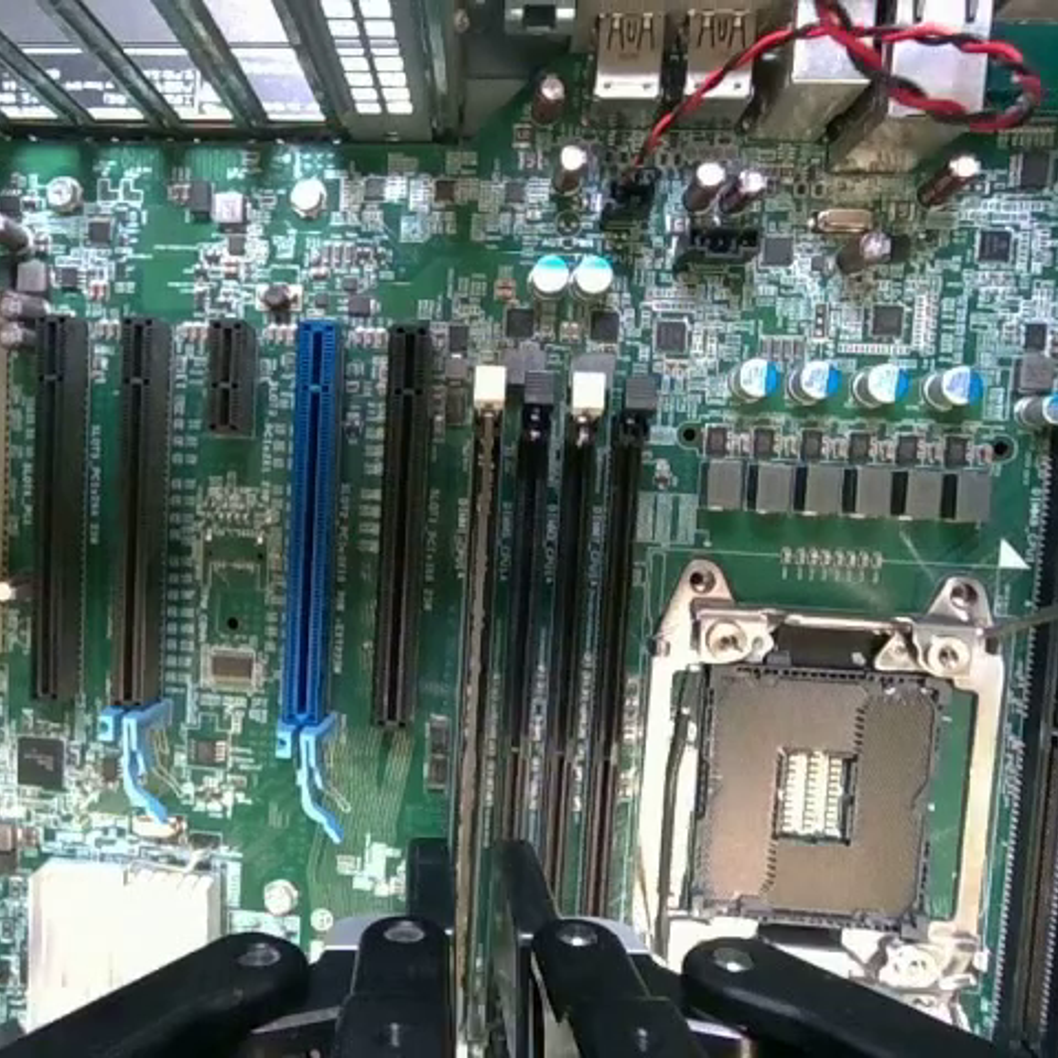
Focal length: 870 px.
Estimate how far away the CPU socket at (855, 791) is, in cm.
19.2
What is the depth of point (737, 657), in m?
0.192
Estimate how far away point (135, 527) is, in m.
0.198
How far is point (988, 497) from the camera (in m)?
0.183
